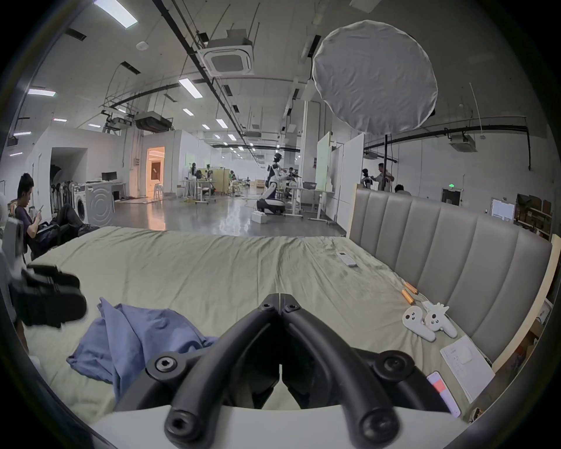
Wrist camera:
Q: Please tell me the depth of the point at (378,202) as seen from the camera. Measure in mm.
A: Depth: 786 mm.
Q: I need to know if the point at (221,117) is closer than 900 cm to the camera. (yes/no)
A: yes
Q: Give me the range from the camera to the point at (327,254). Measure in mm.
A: Estimated at 817 mm.
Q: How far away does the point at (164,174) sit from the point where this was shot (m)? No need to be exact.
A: The camera is 5.77 m from the point at (164,174).
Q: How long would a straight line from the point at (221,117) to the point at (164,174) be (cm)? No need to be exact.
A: I get 353 cm.
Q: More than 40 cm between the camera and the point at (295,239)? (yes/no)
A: yes
